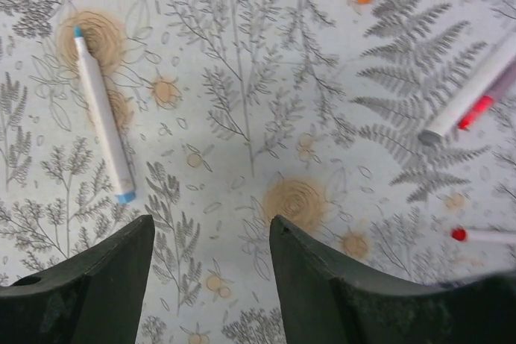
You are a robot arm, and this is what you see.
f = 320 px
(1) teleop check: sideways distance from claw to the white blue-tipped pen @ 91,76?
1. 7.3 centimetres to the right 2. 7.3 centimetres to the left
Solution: 2. 7.3 centimetres to the left
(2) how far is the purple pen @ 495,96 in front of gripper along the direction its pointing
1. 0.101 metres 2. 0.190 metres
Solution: 1. 0.101 metres
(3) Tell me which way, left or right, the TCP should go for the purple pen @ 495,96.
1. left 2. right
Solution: 2. right
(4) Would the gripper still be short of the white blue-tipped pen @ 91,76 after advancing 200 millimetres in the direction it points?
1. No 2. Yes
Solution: 1. No
